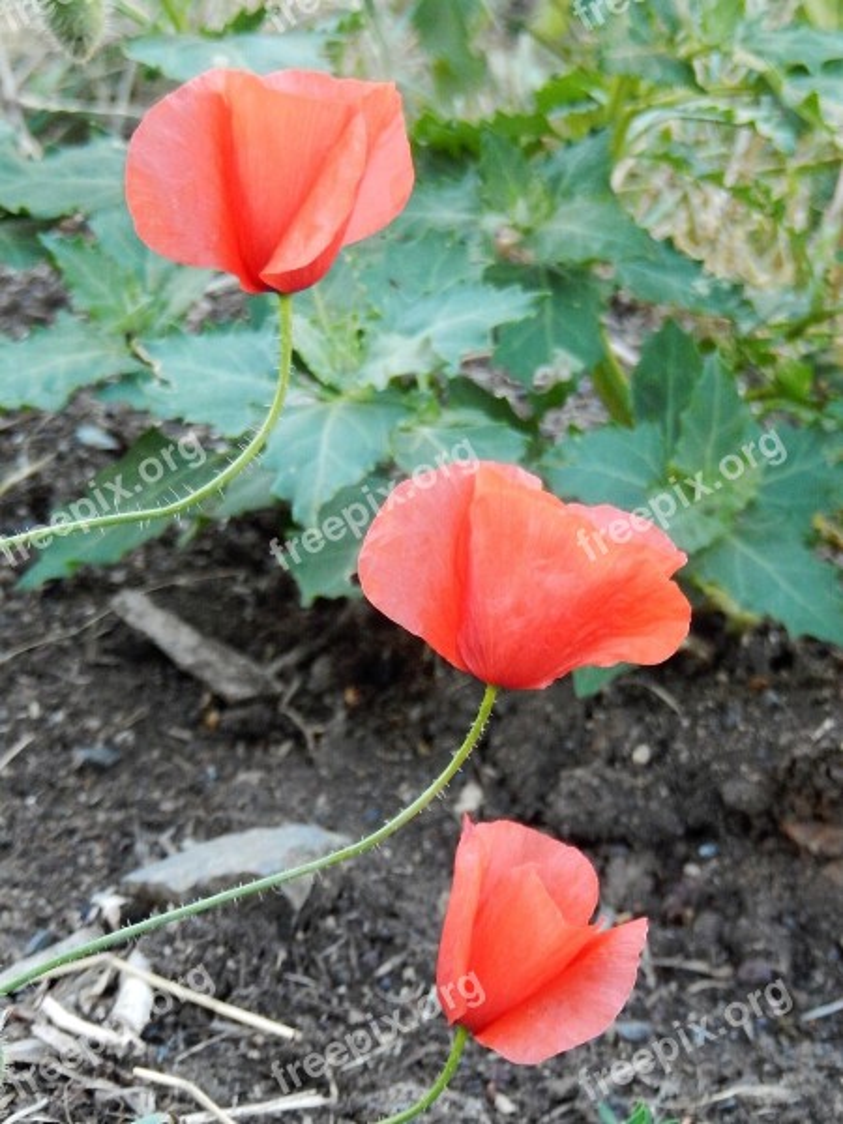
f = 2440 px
### the ground debris at pixel (195, 649) how wide
(1) 0.011 m
(2) 0.042 m
(3) 0.022 m
1

### Estimate the physical length of the ground debris at pixel (195, 649) from the picture.
(1) 0.050 m
(2) 0.035 m
1

### How long is the red poppy flower at pixel (519, 577)?
(1) 0.055 m
(2) 0.028 m
(3) 0.015 m
1

### Work out how far the ground debris at pixel (195, 649) is from the camera's viewpoint.
(1) 1.149 m
(2) 0.663 m
2

